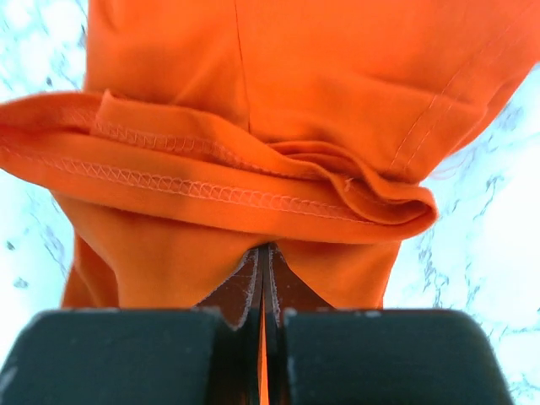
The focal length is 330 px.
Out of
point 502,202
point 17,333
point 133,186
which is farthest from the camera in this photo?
point 17,333

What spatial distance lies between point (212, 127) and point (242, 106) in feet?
0.058

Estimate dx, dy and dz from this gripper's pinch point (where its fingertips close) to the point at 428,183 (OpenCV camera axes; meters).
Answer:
(0.080, -0.030, 0.012)

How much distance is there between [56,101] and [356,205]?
0.130 meters

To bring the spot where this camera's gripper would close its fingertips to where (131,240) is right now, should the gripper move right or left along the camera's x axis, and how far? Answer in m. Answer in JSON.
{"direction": "left", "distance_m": 0.054}

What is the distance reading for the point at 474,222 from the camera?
16.3 centimetres

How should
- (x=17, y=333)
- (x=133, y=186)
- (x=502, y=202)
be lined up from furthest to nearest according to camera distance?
1. (x=17, y=333)
2. (x=502, y=202)
3. (x=133, y=186)

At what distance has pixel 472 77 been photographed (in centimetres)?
13.4

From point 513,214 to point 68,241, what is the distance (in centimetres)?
24.0

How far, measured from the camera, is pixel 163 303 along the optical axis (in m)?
0.139

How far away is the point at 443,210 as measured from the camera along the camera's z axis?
163 millimetres

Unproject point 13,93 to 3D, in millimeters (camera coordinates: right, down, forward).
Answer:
(-136, -59, 175)

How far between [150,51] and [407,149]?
114mm

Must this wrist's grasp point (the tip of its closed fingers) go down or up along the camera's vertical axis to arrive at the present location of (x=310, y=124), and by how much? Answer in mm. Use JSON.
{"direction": "up", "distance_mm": 54}

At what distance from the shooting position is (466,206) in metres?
0.162

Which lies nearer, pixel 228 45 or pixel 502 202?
pixel 228 45

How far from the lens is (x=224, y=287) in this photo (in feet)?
0.307

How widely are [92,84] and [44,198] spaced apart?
0.279 ft

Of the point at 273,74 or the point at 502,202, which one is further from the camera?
the point at 502,202

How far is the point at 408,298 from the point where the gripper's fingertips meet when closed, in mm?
87

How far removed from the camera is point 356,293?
15.2 cm

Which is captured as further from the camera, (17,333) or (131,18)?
(17,333)

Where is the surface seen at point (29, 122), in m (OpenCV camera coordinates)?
(-0.100, -0.034, 0.136)

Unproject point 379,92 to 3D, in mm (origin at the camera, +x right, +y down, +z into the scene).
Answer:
(46, -46, 136)

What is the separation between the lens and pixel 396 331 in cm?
3.3

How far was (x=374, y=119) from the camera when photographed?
0.138 m

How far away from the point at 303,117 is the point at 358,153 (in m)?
0.028
